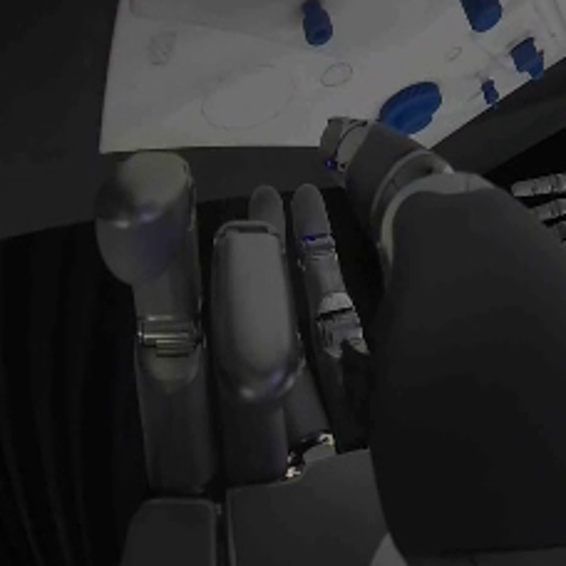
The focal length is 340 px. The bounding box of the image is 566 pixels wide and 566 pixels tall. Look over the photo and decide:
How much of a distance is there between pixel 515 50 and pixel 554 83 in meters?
0.193

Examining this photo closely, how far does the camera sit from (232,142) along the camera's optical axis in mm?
257

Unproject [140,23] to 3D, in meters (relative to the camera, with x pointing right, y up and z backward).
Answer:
(-0.071, 0.089, -0.133)

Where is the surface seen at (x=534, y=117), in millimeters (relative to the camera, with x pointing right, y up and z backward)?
(390, 215, -402)

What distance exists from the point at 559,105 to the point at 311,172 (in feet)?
1.366

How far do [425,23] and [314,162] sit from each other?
194 millimetres

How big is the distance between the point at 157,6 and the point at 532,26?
263 millimetres

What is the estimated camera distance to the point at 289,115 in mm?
246

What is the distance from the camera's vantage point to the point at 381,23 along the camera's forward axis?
0.153 metres

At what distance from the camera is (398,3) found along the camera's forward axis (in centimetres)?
14.0

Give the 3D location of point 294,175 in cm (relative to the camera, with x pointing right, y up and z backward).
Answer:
(1.0, 9.3, -36.1)

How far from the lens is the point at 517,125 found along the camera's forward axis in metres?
0.416

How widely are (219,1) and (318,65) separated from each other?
9.5cm

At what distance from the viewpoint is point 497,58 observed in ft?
0.734

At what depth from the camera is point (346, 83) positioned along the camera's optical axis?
22.3 centimetres

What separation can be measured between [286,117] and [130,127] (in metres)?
0.113

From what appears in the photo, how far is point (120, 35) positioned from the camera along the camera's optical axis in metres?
0.137

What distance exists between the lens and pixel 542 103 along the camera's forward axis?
0.352 m
